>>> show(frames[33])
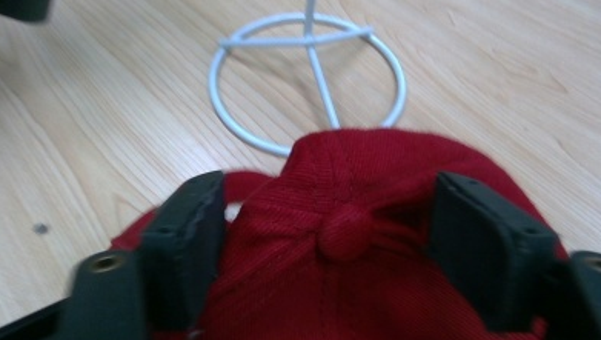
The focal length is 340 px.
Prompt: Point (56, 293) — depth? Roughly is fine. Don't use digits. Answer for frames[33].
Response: sixteen centimetres

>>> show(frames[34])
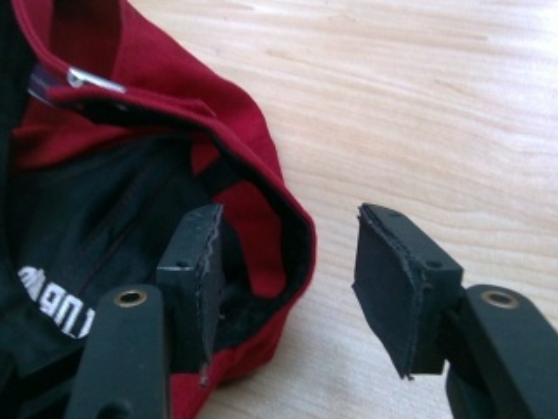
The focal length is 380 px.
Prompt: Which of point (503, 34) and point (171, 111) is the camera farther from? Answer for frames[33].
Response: point (503, 34)

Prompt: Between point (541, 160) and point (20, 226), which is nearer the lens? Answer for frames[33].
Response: point (20, 226)

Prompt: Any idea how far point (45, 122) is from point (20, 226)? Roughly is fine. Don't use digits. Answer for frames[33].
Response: seven centimetres

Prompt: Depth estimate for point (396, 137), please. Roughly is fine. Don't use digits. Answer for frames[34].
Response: twenty-two centimetres

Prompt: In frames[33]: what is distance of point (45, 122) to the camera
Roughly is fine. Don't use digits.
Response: twenty-one centimetres

